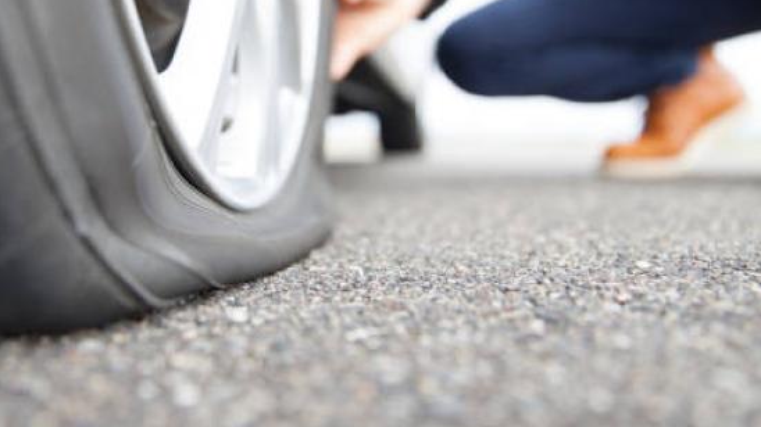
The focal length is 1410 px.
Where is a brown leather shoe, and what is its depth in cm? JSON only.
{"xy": [679, 122], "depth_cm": 177.5}
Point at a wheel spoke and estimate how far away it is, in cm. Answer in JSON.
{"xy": [211, 17], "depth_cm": 107.7}
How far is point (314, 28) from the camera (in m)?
1.221
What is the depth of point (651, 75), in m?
1.768
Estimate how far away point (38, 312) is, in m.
0.916
